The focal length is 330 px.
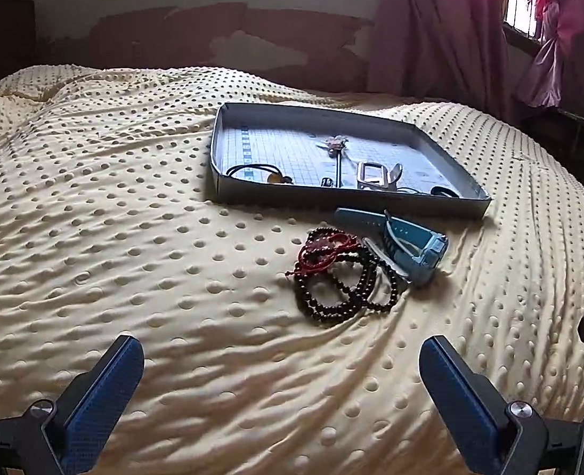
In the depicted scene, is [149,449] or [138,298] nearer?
[149,449]

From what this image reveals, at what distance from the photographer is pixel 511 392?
0.175m

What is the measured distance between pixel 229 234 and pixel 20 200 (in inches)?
8.07

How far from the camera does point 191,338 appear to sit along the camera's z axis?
0.576 ft

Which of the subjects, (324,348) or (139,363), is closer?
(139,363)

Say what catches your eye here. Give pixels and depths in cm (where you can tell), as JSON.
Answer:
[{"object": "yellow dotted bedspread", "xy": [64, 259], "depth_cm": 19.2}, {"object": "long hairpin", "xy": [337, 158], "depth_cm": 43.6}, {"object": "blue smartwatch", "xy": [405, 246]}, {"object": "amber bead", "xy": [274, 176], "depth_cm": 33.1}]

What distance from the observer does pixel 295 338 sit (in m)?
0.201

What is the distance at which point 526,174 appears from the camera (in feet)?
1.578

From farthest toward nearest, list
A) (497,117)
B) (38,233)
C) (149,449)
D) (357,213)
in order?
(497,117) > (357,213) > (38,233) > (149,449)

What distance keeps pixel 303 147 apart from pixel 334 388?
350mm

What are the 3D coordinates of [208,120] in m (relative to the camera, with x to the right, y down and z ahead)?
(-0.129, -0.183, 0.480)

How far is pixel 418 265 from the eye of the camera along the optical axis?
0.847 feet

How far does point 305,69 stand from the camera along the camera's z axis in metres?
1.151

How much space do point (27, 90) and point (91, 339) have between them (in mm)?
776

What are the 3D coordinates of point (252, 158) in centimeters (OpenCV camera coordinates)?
(-4.9, -9.9, 40.0)

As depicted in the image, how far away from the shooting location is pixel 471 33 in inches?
36.90

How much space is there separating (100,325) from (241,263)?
0.107 meters

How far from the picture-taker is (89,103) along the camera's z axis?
459 mm
